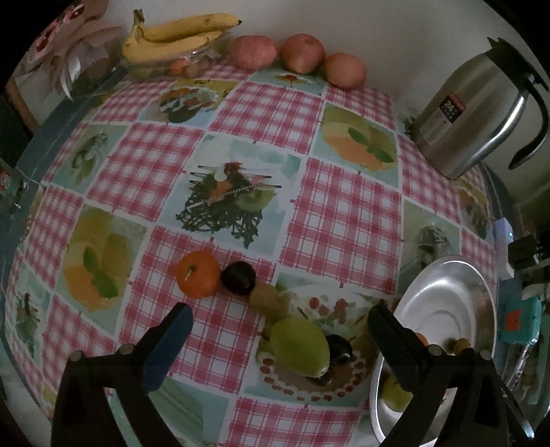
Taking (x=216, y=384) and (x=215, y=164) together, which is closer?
(x=216, y=384)

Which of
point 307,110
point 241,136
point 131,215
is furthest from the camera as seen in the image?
point 307,110

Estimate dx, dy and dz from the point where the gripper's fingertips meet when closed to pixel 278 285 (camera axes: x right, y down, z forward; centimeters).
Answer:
(0.0, 0.3, 4.7)

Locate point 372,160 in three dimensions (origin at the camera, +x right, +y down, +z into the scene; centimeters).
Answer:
(11.7, -10.0, 23.0)

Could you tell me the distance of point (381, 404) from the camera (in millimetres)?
147

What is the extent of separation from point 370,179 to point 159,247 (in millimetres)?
234

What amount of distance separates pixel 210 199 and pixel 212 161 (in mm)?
46

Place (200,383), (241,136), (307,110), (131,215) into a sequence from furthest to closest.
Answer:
1. (307,110)
2. (241,136)
3. (131,215)
4. (200,383)

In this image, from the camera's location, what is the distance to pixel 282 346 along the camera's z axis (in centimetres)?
13.5

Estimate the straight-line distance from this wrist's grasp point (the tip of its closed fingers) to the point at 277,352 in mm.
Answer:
45

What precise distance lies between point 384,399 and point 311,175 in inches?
9.33

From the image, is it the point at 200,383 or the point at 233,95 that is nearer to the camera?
the point at 200,383

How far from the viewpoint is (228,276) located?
0.513ft

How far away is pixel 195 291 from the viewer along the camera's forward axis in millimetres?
145

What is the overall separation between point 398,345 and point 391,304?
13.0 cm

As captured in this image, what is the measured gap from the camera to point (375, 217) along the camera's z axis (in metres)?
0.208

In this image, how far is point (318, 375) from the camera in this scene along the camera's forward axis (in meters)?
0.121

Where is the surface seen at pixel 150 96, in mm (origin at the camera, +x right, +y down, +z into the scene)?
(-201, -228, 226)

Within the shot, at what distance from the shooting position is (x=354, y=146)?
0.232 meters

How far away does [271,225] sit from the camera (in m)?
0.191

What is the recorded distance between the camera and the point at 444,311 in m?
0.187

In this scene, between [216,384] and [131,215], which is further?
[131,215]

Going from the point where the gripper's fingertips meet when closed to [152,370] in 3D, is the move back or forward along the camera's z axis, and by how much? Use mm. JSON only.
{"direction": "back", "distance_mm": 71}

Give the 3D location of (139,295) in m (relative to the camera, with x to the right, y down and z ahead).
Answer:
(-0.126, 0.048, 0.158)

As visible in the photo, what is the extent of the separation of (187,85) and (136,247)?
0.847 ft

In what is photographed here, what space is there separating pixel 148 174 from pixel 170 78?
215mm

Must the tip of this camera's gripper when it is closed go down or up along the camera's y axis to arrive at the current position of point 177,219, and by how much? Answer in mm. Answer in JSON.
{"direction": "up", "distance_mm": 56}
